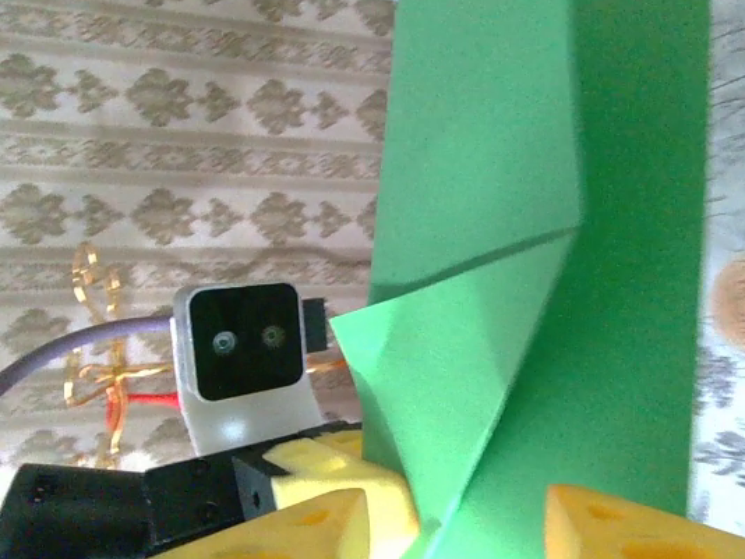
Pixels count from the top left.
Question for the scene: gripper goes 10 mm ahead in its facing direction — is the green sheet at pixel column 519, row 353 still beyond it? yes
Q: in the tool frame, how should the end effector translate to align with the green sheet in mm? right by 13 mm, up by 17 mm
